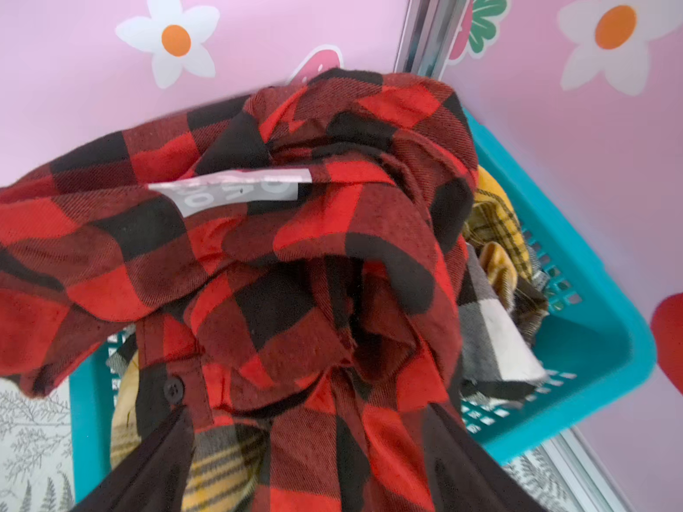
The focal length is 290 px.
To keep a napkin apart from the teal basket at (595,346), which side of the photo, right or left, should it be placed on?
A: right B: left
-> B: left
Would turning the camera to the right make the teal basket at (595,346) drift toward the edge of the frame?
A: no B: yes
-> A: no
